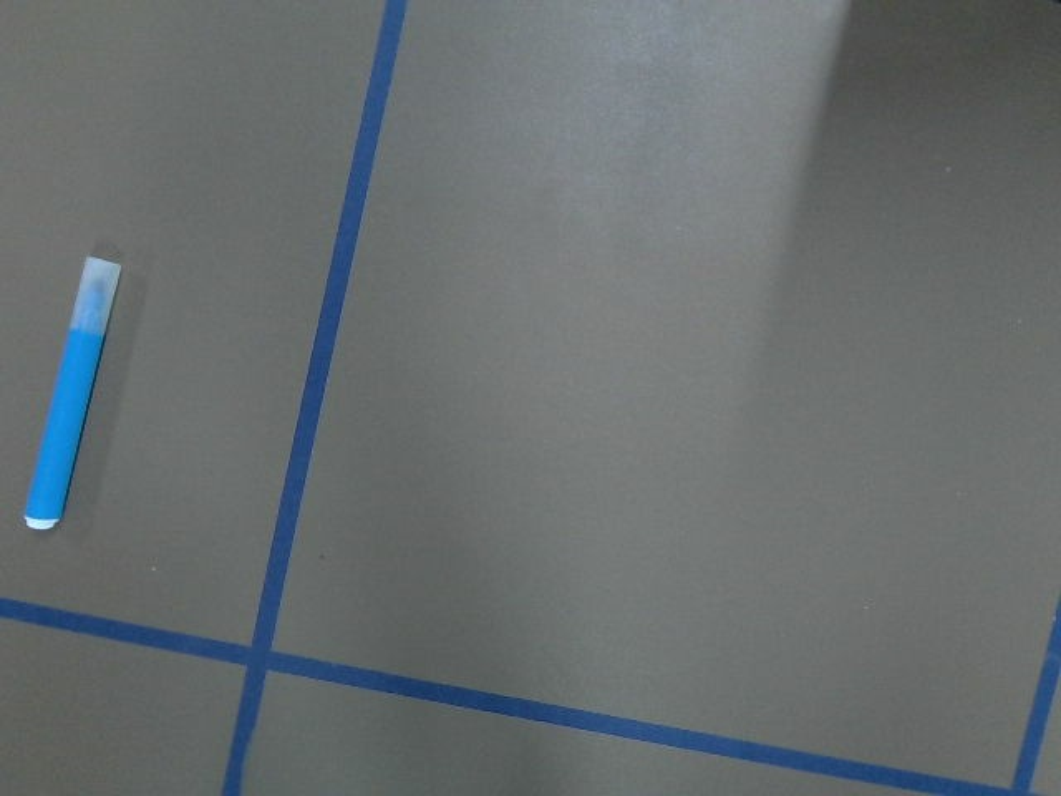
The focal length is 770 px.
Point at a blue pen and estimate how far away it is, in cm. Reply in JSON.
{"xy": [72, 400], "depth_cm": 36.4}
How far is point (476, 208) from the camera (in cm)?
37.5
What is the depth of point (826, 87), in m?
0.377
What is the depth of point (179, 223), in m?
0.372
